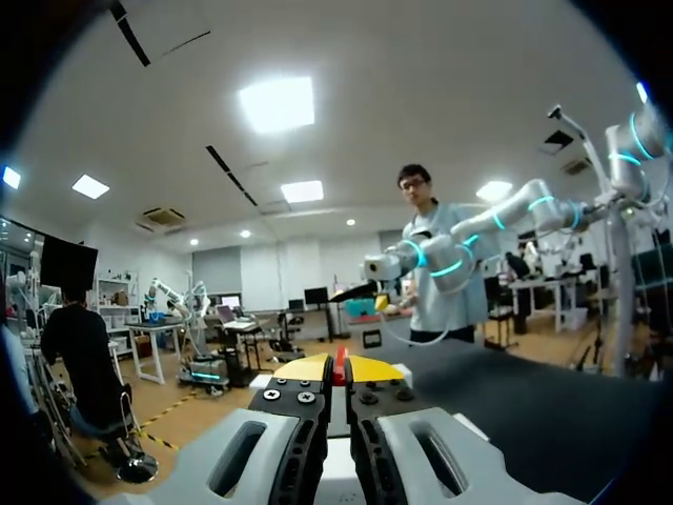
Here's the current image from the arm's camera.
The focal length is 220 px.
Distance between point (x=358, y=312) and point (x=314, y=243) please
In meters, please. Tell me briefly.
I'd say 3.12 m.
Say which is more distant from the camera: point (x=314, y=243) or point (x=429, y=113). Tell me briefly.
That's point (x=314, y=243).
Range to point (x=320, y=310)? In meters, please. Tell me briefly.
4.69 m.
what's the real distance point (x=320, y=310) to point (x=465, y=181)
In meters, please. Tell me briefly.
~3.85 m
Could you tell me how far apart point (x=162, y=325) and point (x=429, y=113) really are? In meters, please. Tell me briefly.
About 3.95 m.
How far does the camera sit from point (x=162, y=325)? In meters, please. Tell me briefly.
Somewhere near 2.08 m.
Work out how far point (x=358, y=312) is from the camera's viewpoint. In meters, please. Tell me briefly.
It's 2.12 m away.
Please tell me whether point (x=465, y=181) or point (x=454, y=152) is farther from the camera. Tell me briefly.
Point (x=465, y=181) is the farther one.
